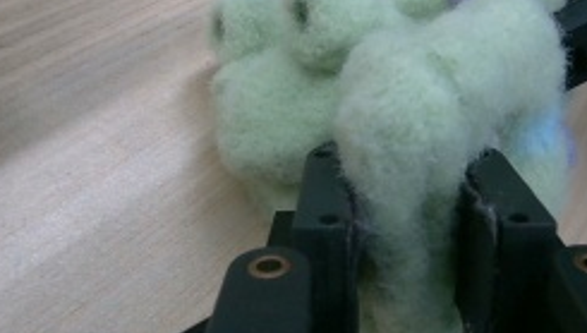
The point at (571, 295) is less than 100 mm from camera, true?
Yes

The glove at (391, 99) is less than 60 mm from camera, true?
No

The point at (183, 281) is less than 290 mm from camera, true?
Yes

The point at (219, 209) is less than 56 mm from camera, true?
No

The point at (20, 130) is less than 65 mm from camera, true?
No

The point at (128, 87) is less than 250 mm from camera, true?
Yes

